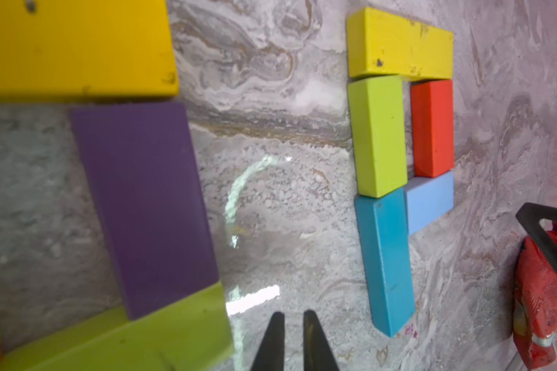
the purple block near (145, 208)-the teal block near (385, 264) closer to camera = the purple block
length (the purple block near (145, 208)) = 6.0cm
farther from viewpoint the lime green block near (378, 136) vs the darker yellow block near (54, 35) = the lime green block
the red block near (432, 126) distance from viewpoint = 16.2cm
